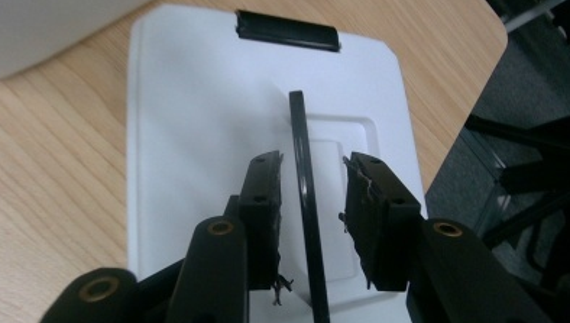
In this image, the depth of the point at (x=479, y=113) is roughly 130.3cm.
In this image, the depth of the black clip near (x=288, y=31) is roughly 19.4cm.
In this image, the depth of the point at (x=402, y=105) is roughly 22.4cm.
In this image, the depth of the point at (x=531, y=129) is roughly 109.9cm.
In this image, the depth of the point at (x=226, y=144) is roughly 16.4cm.
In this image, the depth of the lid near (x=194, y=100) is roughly 16.2cm.
